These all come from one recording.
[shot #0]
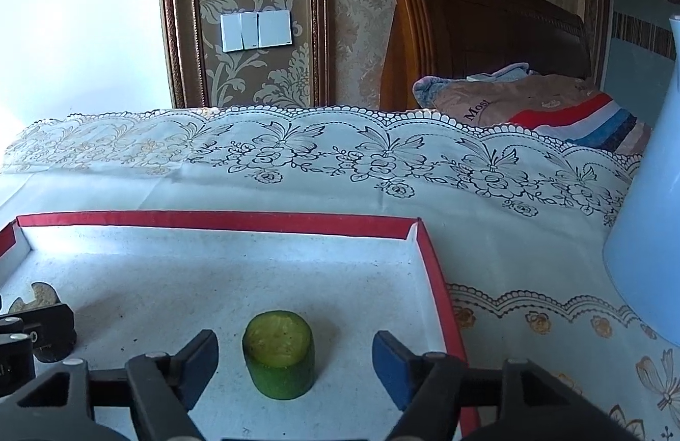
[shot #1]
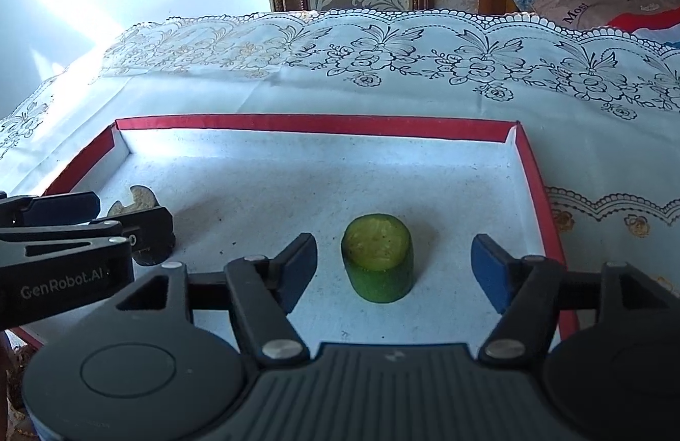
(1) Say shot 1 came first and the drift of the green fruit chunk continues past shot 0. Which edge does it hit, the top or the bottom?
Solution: the bottom
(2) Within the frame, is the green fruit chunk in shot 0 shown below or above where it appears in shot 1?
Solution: below
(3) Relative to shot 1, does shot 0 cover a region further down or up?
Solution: up
